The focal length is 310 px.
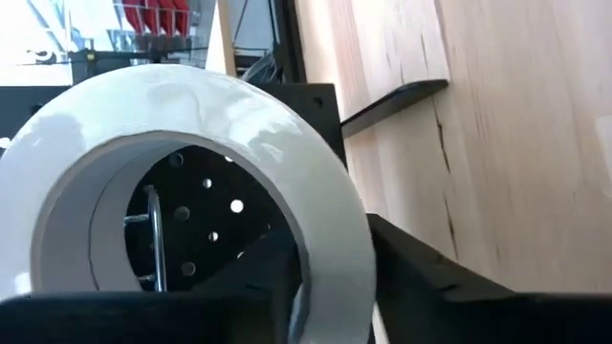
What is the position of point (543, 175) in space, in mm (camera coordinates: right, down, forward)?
(78, 0, 102)

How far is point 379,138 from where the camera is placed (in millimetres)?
182

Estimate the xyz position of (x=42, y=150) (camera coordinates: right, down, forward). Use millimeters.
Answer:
(-68, -6, 78)

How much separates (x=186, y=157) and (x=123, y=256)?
0.042 meters

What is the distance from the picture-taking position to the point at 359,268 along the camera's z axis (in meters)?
0.078

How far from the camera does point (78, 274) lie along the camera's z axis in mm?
94

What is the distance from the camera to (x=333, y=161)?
0.077 meters

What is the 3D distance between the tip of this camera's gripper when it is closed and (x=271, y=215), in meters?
0.028

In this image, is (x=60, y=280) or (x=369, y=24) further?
(x=369, y=24)

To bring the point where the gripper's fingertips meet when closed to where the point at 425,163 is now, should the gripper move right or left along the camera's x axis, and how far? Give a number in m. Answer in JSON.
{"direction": "right", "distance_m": 0.047}

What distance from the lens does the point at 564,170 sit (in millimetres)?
96

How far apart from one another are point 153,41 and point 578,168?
3741 mm

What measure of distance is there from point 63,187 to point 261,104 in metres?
0.056

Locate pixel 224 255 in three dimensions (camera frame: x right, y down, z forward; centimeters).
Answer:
(-3.2, 3.1, 11.8)

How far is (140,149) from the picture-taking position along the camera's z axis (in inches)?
3.58

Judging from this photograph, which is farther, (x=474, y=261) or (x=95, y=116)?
(x=474, y=261)

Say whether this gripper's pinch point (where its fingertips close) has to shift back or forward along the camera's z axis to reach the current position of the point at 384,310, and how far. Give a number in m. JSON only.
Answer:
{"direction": "back", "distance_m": 0.020}

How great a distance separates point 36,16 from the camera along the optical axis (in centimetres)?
266.0

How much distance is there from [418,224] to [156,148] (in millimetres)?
126

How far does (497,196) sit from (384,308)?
0.214ft

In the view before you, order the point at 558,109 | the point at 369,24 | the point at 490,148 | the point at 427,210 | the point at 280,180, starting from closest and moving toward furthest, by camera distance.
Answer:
1. the point at 280,180
2. the point at 558,109
3. the point at 490,148
4. the point at 427,210
5. the point at 369,24

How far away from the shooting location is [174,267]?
4.47 inches

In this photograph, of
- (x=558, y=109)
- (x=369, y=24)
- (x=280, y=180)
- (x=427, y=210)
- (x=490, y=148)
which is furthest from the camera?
(x=369, y=24)

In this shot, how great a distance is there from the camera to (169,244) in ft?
0.374

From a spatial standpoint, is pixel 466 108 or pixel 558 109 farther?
pixel 466 108

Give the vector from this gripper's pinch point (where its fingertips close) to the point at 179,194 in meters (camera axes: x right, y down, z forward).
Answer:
(-0.059, -0.012, 0.006)

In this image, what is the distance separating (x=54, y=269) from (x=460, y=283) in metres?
0.103
